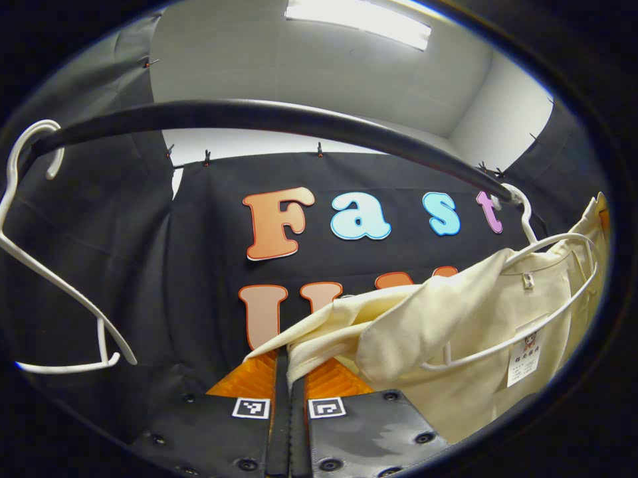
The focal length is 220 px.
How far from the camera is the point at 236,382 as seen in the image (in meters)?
0.076

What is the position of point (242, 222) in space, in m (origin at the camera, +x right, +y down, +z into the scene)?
(-0.294, -0.076, 0.786)

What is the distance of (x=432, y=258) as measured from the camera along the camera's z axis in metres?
0.726

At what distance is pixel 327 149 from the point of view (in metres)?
1.103

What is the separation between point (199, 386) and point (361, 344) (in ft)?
2.427

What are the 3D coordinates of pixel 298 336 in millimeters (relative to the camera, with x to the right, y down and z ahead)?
(-11, 69, 119)

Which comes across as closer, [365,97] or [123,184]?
[123,184]

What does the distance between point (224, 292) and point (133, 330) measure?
0.361 meters

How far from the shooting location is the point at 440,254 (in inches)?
28.71

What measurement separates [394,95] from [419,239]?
2028 millimetres

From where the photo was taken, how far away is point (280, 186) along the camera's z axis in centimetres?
88.8

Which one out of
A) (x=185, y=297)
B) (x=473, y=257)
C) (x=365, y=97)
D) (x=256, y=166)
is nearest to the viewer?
(x=185, y=297)

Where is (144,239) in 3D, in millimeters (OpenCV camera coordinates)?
(-595, 1, 551)

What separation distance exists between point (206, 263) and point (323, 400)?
2.478 feet

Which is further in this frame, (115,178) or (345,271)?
(345,271)

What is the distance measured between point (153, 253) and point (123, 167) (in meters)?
0.364

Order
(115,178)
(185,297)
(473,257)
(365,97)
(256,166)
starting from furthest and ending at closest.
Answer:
1. (365,97)
2. (256,166)
3. (473,257)
4. (185,297)
5. (115,178)

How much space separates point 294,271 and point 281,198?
35.4 centimetres

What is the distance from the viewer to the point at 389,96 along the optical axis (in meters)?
1.709

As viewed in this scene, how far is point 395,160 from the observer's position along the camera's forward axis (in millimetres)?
974

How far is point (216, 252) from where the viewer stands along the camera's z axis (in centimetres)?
72.2

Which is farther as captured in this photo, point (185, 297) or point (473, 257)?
point (473, 257)

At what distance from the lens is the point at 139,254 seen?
0.513 metres
